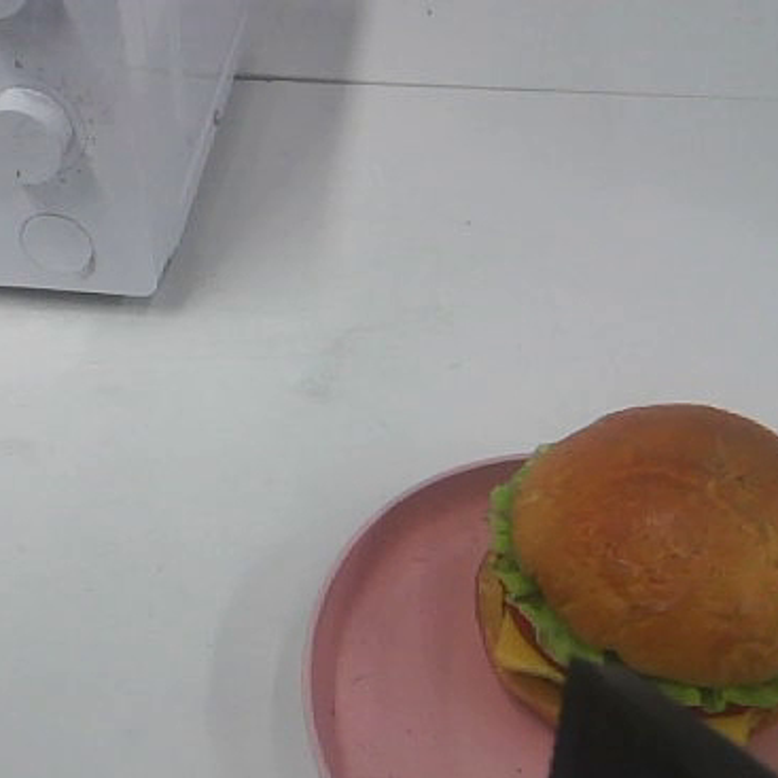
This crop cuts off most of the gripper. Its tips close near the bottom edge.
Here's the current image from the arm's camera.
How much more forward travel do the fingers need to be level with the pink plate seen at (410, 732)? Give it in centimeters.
22.2cm or so.
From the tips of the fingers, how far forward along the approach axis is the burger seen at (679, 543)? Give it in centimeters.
18.9cm along the approach axis.
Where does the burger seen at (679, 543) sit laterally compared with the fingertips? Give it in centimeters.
It comes to 13.4cm right.
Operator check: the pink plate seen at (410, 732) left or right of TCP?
Right, as far as I can tell.
